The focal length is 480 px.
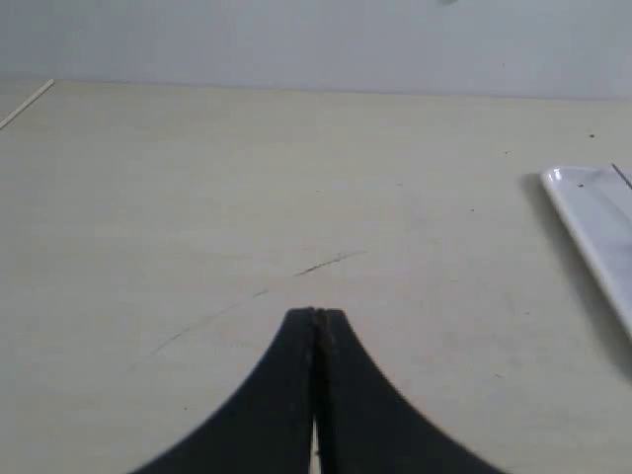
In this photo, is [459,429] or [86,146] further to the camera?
[86,146]

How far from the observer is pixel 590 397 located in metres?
0.299

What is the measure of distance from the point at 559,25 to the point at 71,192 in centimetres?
59.8

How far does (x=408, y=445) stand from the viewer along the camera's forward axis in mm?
65

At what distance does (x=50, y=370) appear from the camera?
0.307m

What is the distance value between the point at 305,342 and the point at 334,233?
32.5 cm

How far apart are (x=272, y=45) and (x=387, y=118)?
0.183 metres

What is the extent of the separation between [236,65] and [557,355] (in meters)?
0.520

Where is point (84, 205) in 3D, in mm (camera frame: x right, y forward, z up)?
(-210, 448, 8)

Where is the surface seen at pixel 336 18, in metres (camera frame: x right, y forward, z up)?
(0.028, 0.621, 0.249)

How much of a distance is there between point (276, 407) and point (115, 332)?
0.293m

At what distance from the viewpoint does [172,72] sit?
2.197ft

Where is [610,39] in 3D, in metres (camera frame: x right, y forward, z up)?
(0.376, 0.623, 0.223)

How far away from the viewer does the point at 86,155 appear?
1.711 ft

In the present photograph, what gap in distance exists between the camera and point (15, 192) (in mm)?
463

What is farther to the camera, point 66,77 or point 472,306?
point 66,77

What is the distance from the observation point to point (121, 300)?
1.167ft

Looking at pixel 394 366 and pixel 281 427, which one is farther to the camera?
pixel 394 366

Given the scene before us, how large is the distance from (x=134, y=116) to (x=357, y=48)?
29.8 centimetres

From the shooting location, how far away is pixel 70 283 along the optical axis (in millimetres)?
368

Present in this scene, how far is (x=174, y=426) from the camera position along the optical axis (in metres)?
0.279

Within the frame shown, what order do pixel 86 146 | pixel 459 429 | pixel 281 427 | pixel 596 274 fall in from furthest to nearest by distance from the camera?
pixel 86 146 → pixel 596 274 → pixel 459 429 → pixel 281 427

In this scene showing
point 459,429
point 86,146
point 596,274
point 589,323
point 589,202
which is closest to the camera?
point 459,429
